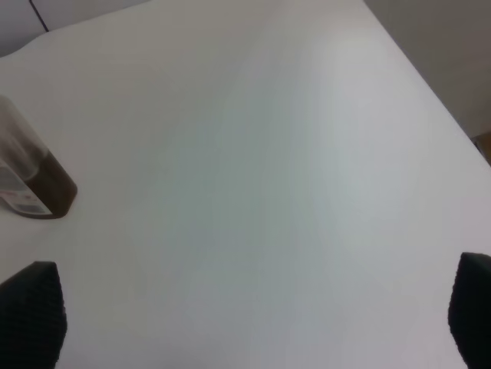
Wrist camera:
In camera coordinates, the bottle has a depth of 37.7 cm.
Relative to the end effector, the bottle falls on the left.
